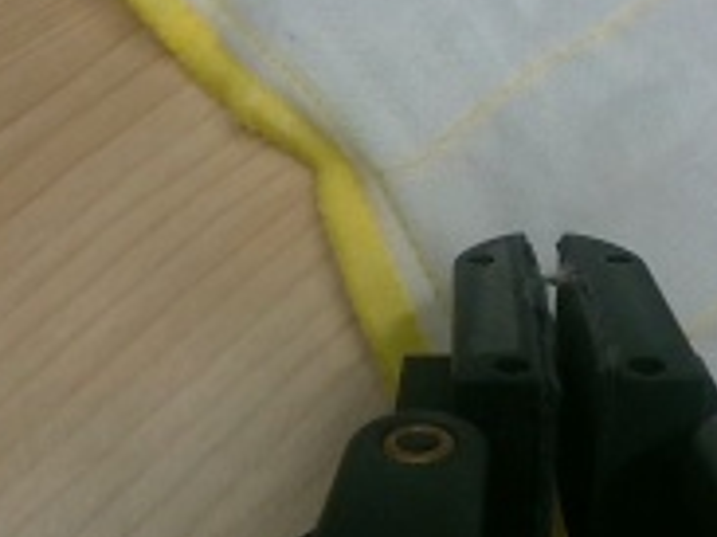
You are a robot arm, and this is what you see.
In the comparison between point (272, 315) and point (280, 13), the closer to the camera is point (272, 315).
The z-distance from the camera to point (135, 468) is 114 millimeters.
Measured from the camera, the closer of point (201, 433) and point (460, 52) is point (201, 433).
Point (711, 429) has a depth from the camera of 69 millimeters.
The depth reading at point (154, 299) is 125 millimeters.
